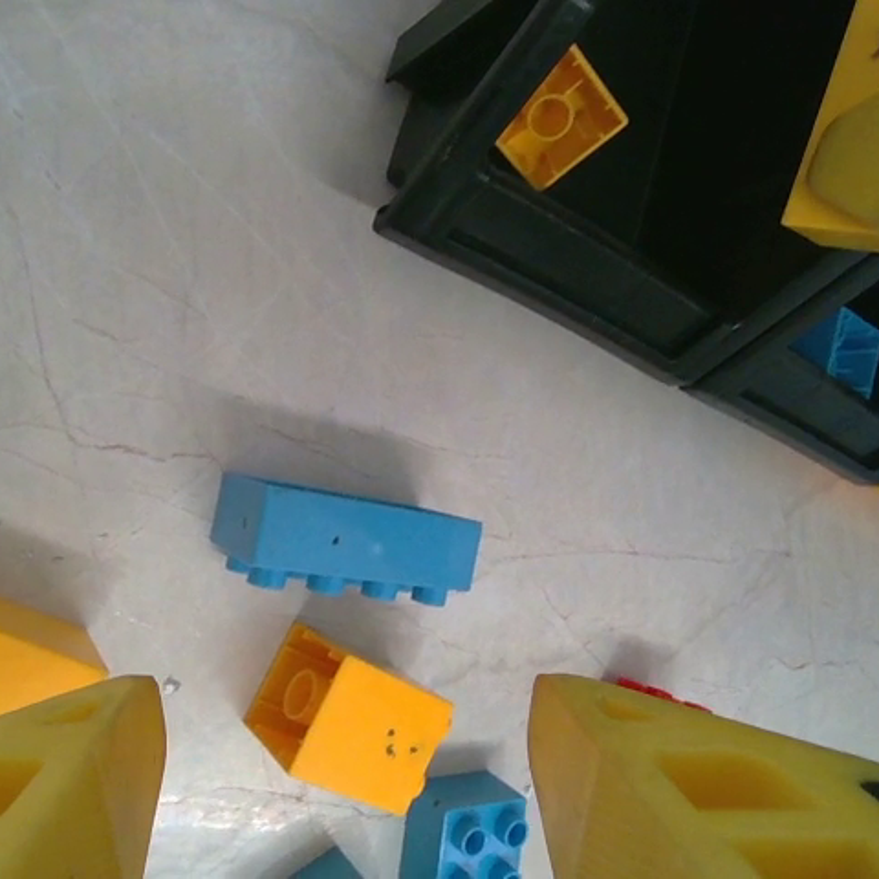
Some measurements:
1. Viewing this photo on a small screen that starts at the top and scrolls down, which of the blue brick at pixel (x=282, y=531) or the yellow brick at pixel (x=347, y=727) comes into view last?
the yellow brick
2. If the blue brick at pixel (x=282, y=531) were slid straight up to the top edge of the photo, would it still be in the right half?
no
